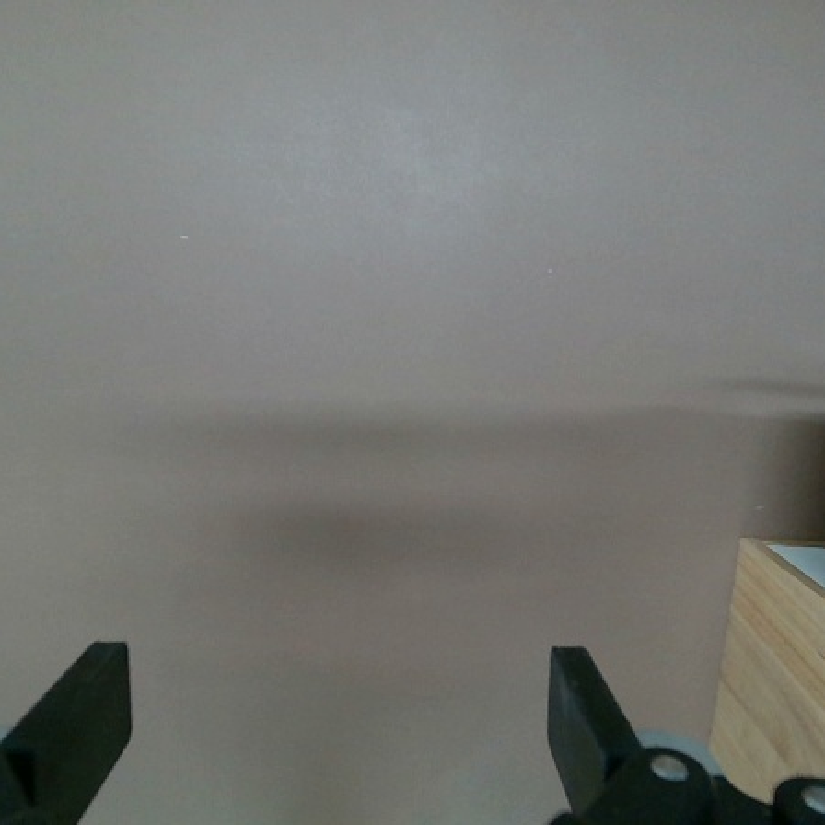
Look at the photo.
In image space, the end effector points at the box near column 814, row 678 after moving down.
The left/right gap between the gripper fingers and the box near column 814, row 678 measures 29.2 cm right.
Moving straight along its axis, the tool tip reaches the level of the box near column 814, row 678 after 29.0 cm.
